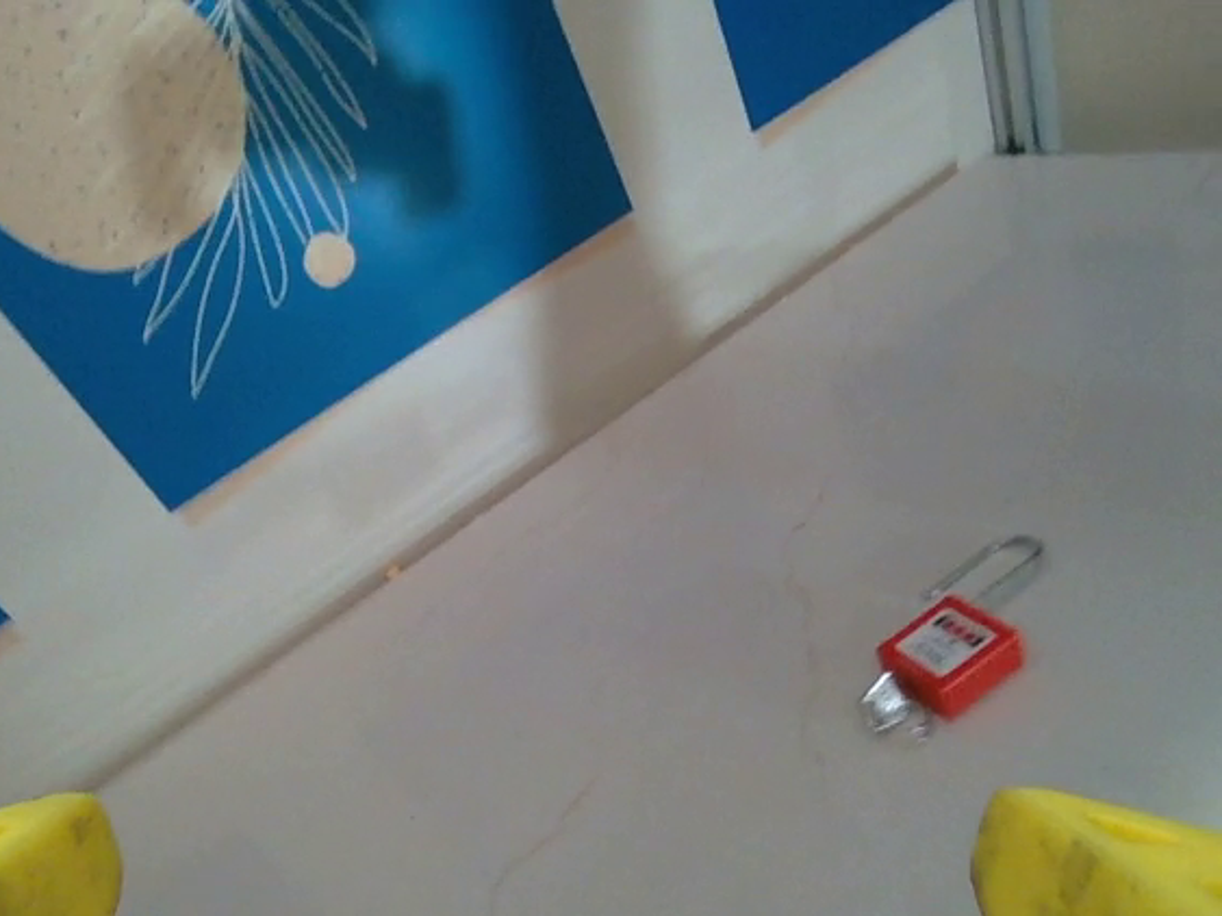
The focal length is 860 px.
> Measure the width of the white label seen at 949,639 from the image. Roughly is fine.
I'd put it at 3 cm.
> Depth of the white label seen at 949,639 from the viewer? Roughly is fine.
It's 37 cm away.
